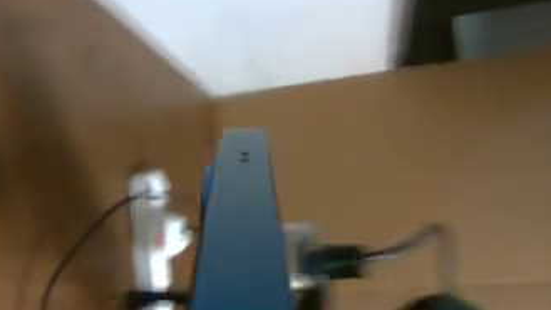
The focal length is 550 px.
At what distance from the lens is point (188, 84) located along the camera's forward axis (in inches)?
39.47

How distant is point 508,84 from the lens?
3.312 feet

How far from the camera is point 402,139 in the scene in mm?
1035

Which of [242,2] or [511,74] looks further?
[511,74]

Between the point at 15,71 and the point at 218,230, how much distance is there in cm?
43.7

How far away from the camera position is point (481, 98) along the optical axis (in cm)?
101.6

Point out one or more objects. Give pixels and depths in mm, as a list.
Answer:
- phone (231, 309): 83 mm
- cardboard wall (491, 173): 989 mm

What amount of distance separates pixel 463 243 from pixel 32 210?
2.473 feet

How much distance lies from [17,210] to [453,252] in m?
0.76

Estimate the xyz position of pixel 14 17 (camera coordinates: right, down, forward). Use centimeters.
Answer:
(-23.8, -12.5, 47.8)

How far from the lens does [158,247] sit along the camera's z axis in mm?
652

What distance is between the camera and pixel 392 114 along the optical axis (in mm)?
1048

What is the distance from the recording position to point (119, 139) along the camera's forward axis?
672 millimetres

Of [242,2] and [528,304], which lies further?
[528,304]

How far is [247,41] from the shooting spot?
2.816ft

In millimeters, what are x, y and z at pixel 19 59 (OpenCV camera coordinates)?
(-233, -87, 476)

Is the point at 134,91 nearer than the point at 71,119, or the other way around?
the point at 71,119

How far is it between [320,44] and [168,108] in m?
0.27
